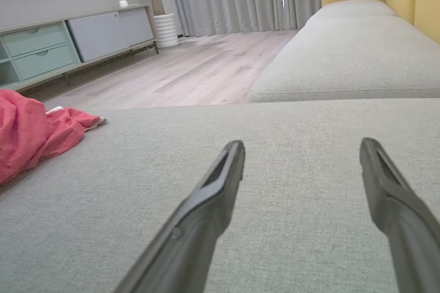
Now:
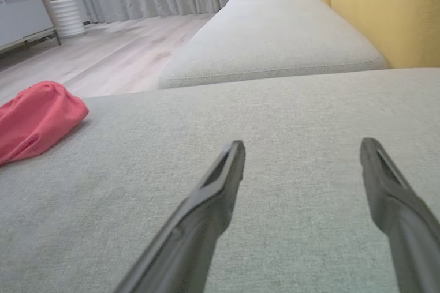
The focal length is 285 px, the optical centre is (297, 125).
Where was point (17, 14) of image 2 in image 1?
[127, 26]
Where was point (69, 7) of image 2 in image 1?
[168, 22]
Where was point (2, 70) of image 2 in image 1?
[110, 73]
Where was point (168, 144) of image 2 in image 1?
[276, 159]
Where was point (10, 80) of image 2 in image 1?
[116, 82]
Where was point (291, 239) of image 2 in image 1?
hidden
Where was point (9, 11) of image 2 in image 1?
[121, 23]
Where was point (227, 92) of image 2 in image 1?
[324, 111]
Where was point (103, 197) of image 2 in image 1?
hidden
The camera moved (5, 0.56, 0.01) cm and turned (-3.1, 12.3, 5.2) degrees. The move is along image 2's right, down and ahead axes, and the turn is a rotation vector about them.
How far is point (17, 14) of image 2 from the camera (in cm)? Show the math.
In image 1: (127, 26)
Lens distortion: too large to triangulate
Depth ~ 211.9 cm
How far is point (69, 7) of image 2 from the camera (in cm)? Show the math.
In image 1: (168, 22)
Lens distortion: too large to triangulate
Depth ~ 271.4 cm
